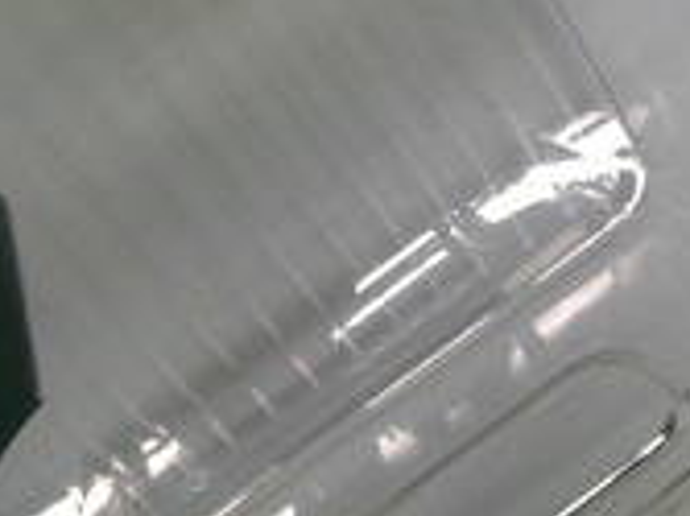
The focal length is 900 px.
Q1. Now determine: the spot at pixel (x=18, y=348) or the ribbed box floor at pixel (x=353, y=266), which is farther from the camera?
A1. The ribbed box floor at pixel (x=353, y=266), I'd say.

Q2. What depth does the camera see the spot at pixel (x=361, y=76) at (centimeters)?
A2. Estimated at 17.1cm.

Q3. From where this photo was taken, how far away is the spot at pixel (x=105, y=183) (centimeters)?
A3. The camera is 16.8cm from the spot at pixel (x=105, y=183).

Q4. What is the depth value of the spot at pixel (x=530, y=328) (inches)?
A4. Looks like 7.4in.

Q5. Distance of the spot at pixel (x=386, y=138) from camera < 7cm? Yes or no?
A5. no

